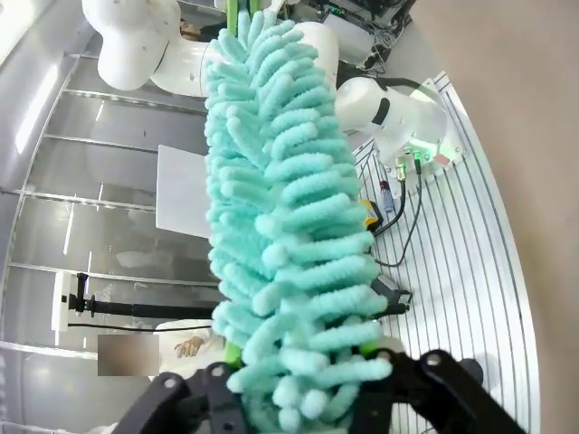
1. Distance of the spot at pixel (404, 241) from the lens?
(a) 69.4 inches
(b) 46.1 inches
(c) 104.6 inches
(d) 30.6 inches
d
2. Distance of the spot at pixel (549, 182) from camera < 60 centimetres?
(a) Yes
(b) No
a
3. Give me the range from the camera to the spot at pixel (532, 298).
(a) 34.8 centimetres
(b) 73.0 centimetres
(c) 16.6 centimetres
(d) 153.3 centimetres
a
